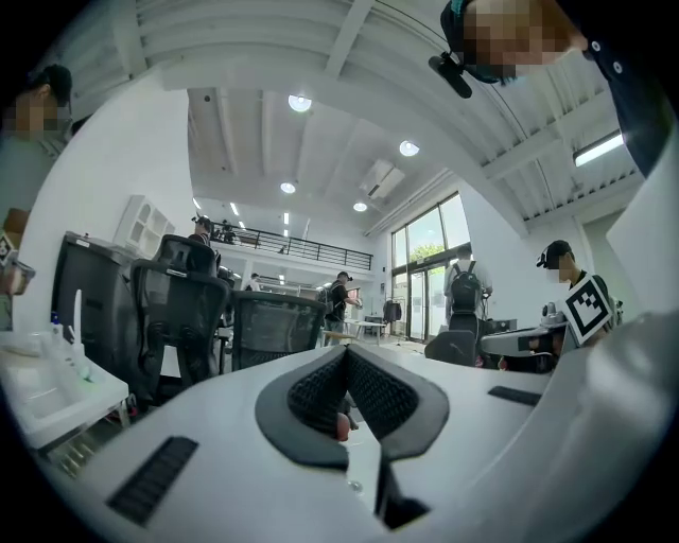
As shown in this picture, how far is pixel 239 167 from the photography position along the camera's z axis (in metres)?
4.409

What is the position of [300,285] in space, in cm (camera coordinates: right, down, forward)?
(-153.5, 63.5, 596.7)

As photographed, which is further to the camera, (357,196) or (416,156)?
(357,196)

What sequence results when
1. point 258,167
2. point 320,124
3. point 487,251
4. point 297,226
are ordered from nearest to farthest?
1. point 487,251
2. point 320,124
3. point 258,167
4. point 297,226

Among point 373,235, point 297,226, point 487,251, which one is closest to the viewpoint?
point 487,251

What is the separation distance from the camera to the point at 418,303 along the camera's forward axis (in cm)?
466.9

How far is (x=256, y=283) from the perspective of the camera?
3998 mm

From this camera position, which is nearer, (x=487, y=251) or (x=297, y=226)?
(x=487, y=251)

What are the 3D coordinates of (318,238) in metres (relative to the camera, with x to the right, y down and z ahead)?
(-0.885, -1.240, 6.252)

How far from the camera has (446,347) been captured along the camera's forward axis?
3.490 ft

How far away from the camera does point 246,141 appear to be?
356.6 cm

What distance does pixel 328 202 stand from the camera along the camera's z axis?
5959 mm

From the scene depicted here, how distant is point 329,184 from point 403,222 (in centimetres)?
300.5

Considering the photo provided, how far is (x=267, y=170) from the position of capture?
460.4 cm

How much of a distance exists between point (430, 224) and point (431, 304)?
8.251ft

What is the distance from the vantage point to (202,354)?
0.627 metres

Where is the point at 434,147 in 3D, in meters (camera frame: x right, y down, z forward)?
(0.822, -1.072, 1.091)

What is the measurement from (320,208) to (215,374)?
6.041 meters

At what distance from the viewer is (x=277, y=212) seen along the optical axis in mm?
5606

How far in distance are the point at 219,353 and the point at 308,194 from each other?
5836 mm

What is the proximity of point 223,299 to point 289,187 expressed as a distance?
16.519ft

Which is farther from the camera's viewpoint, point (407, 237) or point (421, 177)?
point (407, 237)

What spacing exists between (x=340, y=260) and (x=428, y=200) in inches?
149.38
